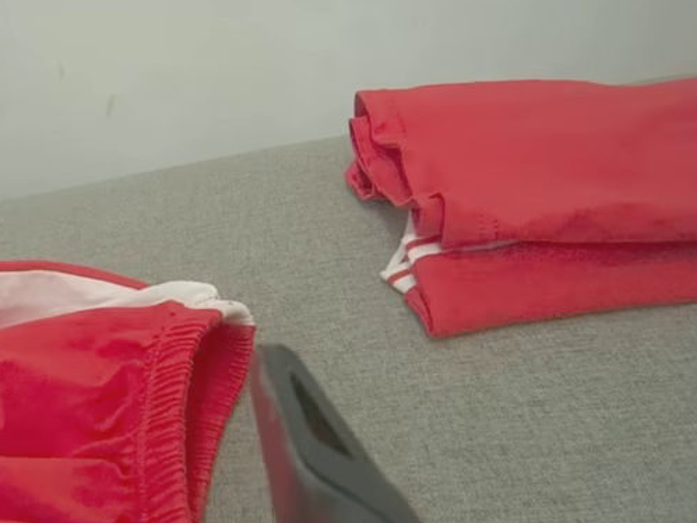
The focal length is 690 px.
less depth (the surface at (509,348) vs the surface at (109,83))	surface at (509,348)
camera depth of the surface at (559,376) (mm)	244
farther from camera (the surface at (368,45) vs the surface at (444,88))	surface at (368,45)
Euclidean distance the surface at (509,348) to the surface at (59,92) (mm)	418
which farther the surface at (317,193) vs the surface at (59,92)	surface at (59,92)
